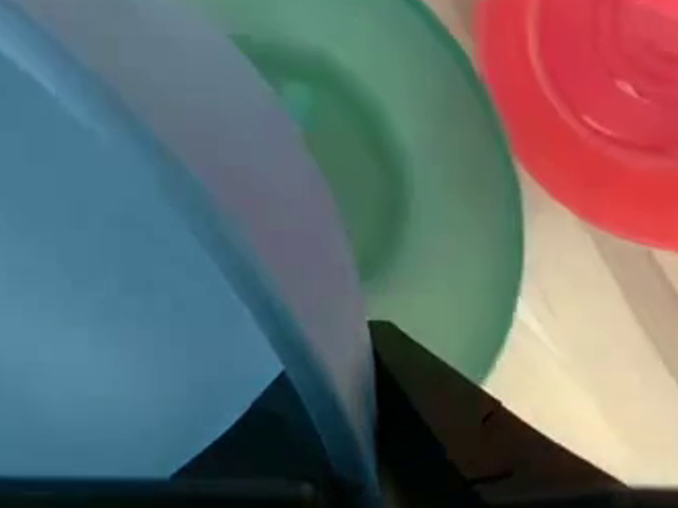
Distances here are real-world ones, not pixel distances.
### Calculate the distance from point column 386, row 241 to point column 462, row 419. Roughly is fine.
Somewhere around 16 cm.

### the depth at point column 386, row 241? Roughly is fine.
It's 23 cm away.

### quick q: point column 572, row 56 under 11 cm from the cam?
No

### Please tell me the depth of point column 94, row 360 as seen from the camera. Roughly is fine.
Roughly 14 cm from the viewpoint.

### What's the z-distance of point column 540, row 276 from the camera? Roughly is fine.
23 cm, roughly.

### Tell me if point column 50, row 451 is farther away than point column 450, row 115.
No

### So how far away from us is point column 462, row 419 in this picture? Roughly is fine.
Depth: 7 cm.

